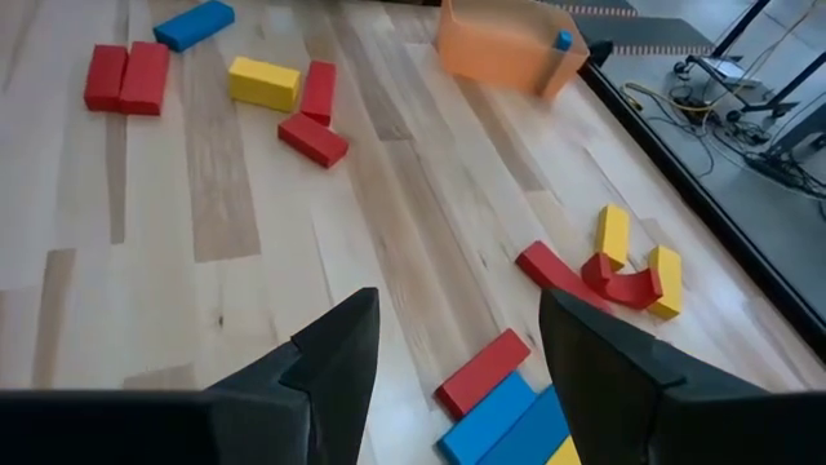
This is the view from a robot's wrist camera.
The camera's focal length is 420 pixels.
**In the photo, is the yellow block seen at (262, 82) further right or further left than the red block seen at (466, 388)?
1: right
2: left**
2

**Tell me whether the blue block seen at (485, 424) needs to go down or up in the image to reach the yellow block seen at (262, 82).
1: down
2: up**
2

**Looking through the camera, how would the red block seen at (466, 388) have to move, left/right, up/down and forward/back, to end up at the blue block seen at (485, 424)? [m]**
right by 0.011 m / down by 0.019 m / back by 0.012 m

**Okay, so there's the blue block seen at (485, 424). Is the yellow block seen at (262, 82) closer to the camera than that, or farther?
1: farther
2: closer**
1

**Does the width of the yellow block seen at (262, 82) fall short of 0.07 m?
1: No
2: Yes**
2

